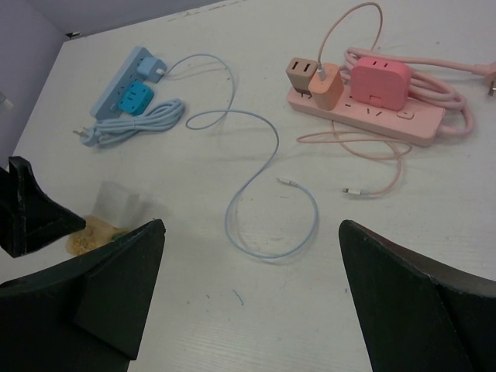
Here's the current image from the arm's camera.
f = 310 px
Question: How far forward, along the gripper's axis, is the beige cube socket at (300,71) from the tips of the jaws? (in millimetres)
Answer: 286 mm from the fingertips.

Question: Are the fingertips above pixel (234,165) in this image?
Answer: No.

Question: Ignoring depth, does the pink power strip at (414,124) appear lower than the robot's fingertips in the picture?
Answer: No.

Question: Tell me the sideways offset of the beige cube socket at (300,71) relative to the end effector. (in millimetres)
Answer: Should be 60 mm to the right.

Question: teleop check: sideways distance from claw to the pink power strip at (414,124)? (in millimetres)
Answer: It comes to 187 mm to the right.

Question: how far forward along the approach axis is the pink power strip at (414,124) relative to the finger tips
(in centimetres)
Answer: 20.3 cm or so.

